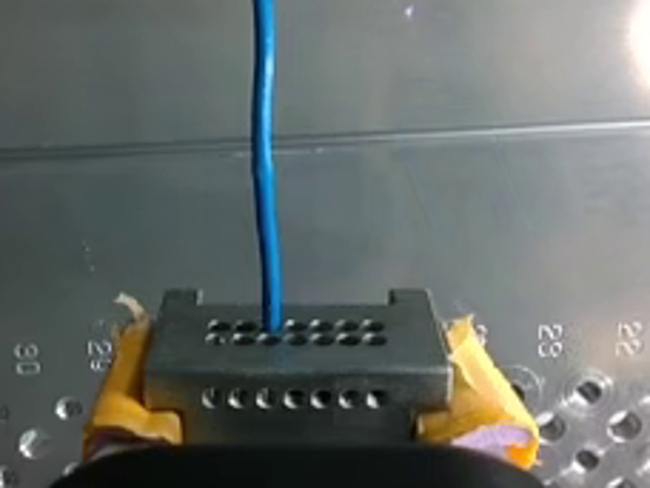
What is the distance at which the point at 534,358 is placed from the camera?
23.2 cm

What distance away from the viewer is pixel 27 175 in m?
0.217

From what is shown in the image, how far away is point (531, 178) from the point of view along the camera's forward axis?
219 millimetres

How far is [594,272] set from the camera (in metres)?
0.226

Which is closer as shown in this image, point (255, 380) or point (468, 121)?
point (255, 380)

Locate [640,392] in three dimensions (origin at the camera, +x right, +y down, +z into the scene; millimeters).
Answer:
(84, 39, 234)

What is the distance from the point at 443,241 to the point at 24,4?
0.394ft

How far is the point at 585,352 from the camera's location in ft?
0.759

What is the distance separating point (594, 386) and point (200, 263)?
0.110 meters

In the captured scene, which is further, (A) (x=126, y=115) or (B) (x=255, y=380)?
(A) (x=126, y=115)

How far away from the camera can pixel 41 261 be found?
223mm

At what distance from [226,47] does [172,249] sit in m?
0.054

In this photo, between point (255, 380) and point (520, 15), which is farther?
point (520, 15)

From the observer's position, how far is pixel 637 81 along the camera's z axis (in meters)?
0.213

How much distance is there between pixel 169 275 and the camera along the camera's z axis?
0.737ft

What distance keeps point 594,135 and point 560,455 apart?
0.286ft

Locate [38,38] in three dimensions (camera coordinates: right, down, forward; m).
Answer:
(-0.071, -0.051, 0.209)

